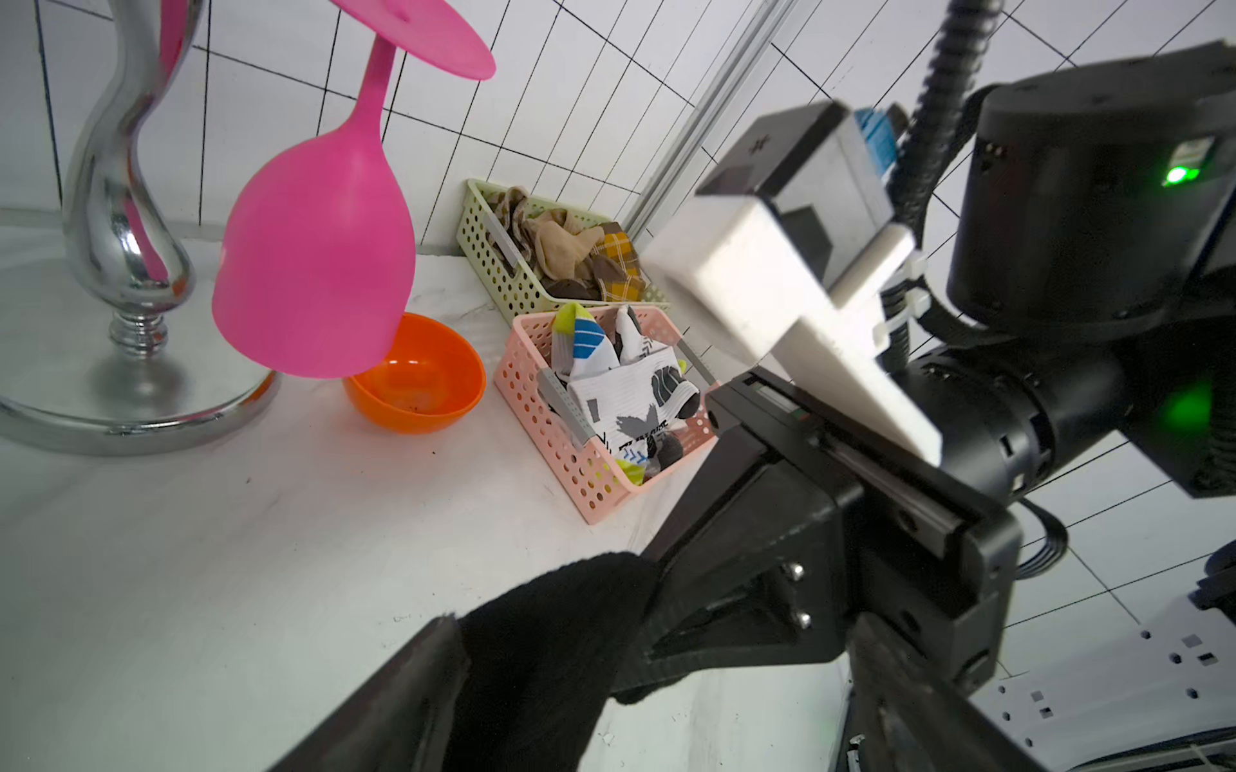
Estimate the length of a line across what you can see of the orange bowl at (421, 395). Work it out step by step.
True size ≈ 10.9 cm
Edges: (378, 426), (462, 336)
Apparent size = √((462 - 378)² + (426 - 336)²) = 123 px
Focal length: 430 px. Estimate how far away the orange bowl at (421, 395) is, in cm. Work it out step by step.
Depth = focal length · true size / apparent size = 430 · 10.9 / 123 = 38.1 cm
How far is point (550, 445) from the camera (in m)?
0.449
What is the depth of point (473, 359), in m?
0.407
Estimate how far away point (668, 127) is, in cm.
72.8
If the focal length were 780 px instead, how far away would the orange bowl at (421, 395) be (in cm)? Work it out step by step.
Depth = focal length · true size / apparent size = 780 · 10.9 / 123 = 69.1 cm
